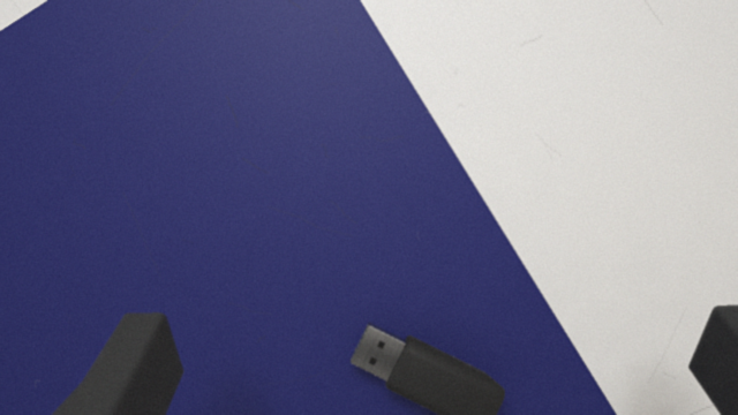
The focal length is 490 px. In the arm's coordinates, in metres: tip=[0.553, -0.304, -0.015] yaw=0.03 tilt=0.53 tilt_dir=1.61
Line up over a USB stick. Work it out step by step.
USB stick: at (427, 374)
Spot straight below the gripper: (419, 299)
Gap right in the image ≈ 0.001 m
Gap up in the image ≈ -0.018 m
Image right, in the arm's axes = (cos(yaw), sin(yaw)) = (cos(0.03), sin(0.03)) = (1.000, 0.030)
Image up, in the arm's axes = (-sin(yaw), cos(yaw)) = (-0.030, 1.000)
Move = gap right * image right + gap up * image up = 0.001 * (1.000, 0.030) + (-0.018) * (-0.030, 1.000) = (0.002, -0.018) m
Goal = tip + move = (0.553, -0.304) + (0.002, -0.018) = (0.555, -0.322) m
Distance to move = sqrt(0.002^2 + (-0.018)^2) = 0.018 m
Lined up already (within 0.02 m)? 0.018 < 0.02, so yes
